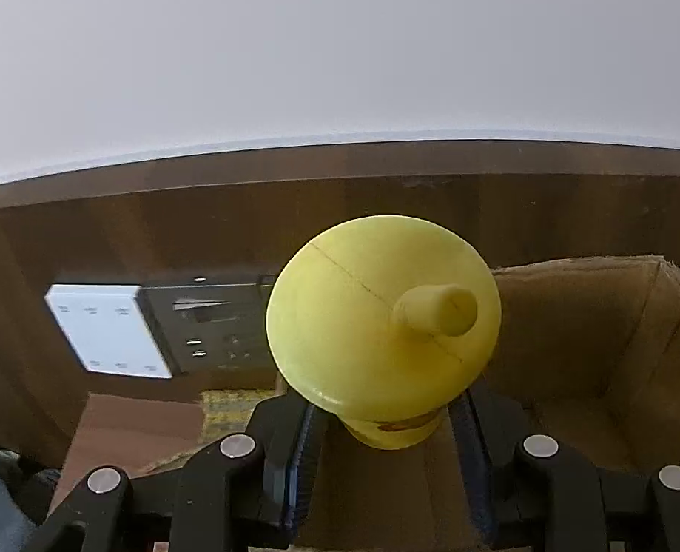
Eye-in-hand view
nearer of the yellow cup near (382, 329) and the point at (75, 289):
the yellow cup near (382, 329)
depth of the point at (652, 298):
0.25 m
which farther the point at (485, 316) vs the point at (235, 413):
the point at (235, 413)
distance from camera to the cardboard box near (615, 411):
0.30 m
